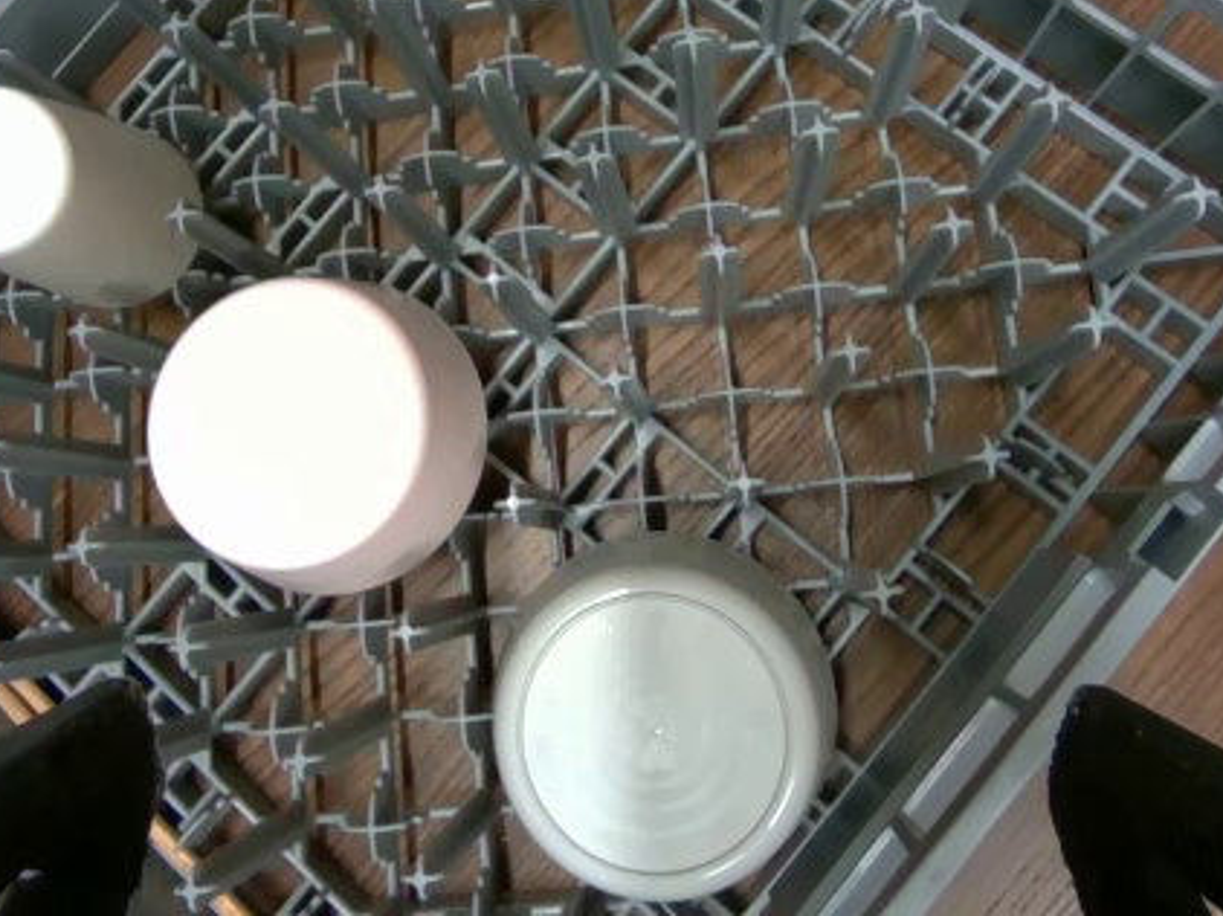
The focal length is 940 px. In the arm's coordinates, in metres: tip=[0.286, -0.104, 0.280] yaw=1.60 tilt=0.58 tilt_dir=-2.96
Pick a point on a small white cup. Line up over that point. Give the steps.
Small white cup: at (44, 189)
Going straight down, the gripper lands at: (663, 597)
Gap right in the picture ≈ -0.202 m
Gap up in the picture ≈ 0.129 m
Picture right, in the arm's axes = (cos(yaw), sin(yaw)) = (cos(1.60), sin(1.60)) = (-0.029, 1.000)
Picture up, in the arm's axes = (-sin(yaw), cos(yaw)) = (-1.000, -0.029)
Move = gap right × picture right + gap up × picture up = -0.202 × (-0.029, 1.000) + 0.129 × (-1.000, -0.029) = (-0.123, -0.206) m
Goal = tip + move = (0.286, -0.104) + (-0.123, -0.206) = (0.163, -0.310) m
Distance to move = √((-0.123)² + (-0.206)²) = 0.240 m
Lined up before moving (within 0.02 m)? 0.240 ≥ 0.02, so no
